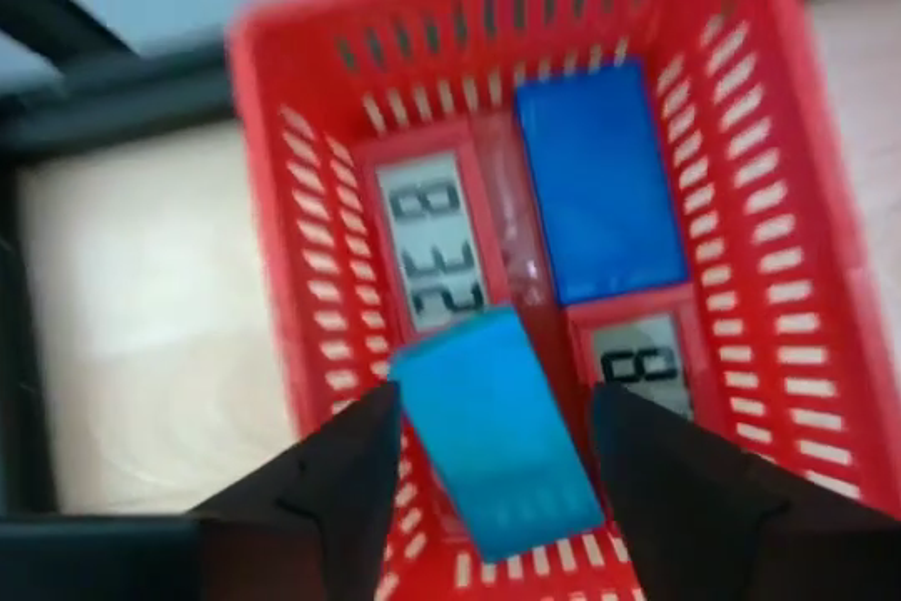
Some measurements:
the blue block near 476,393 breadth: 3.1 cm
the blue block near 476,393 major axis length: 5.4 cm
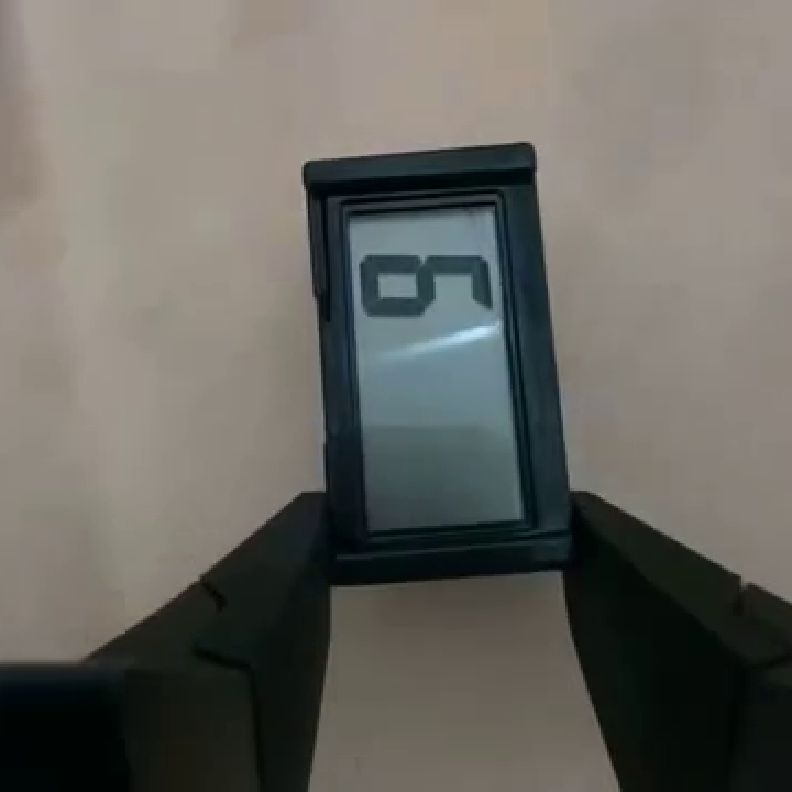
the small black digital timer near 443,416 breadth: 3.2 cm
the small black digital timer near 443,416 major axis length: 5.8 cm
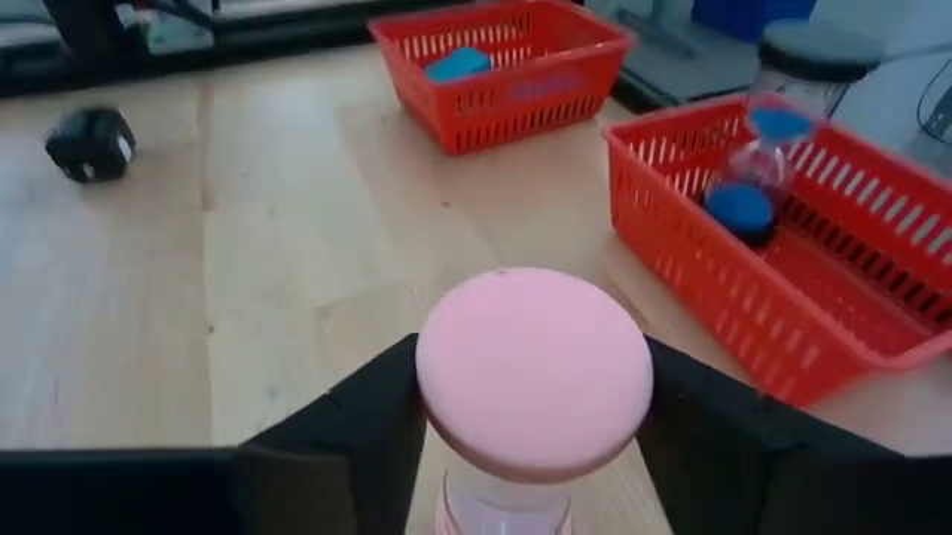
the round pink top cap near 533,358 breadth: 4.1 cm
